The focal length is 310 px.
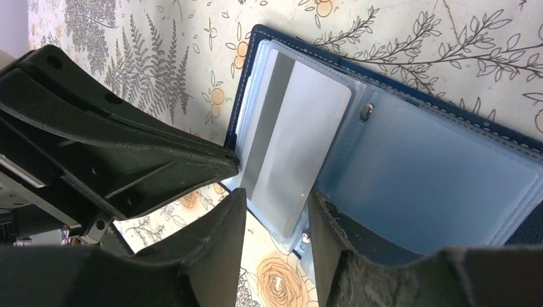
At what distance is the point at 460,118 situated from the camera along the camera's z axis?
0.111 m

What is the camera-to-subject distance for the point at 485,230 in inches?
3.83

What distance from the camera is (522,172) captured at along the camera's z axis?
0.089m

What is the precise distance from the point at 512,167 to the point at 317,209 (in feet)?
0.211

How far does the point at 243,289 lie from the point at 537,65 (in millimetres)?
194

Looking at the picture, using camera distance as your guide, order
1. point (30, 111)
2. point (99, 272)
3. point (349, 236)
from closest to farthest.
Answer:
1. point (99, 272)
2. point (349, 236)
3. point (30, 111)

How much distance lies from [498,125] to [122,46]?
0.305 m

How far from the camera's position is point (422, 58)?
119 mm

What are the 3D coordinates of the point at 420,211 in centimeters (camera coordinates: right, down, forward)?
(5.6, 2.2, 11.2)

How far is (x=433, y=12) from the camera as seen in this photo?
0.378 ft

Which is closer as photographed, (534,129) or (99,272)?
(99,272)

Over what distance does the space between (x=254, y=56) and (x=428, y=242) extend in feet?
0.425

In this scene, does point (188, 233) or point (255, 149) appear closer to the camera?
point (188, 233)

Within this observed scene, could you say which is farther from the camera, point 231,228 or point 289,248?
point 289,248

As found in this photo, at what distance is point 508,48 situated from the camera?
10.1 centimetres

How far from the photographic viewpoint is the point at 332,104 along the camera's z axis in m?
0.131

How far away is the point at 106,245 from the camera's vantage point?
370 millimetres

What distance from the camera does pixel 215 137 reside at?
211mm

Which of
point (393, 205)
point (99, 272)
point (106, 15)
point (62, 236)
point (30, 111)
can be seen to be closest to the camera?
point (99, 272)

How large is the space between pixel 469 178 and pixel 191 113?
0.598ft

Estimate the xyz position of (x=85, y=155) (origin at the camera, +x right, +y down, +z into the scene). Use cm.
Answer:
(-10.5, 0.1, 17.4)

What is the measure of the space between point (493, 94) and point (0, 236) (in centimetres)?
48.6

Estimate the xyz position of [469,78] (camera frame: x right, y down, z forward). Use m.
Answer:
(0.072, -0.027, 0.109)
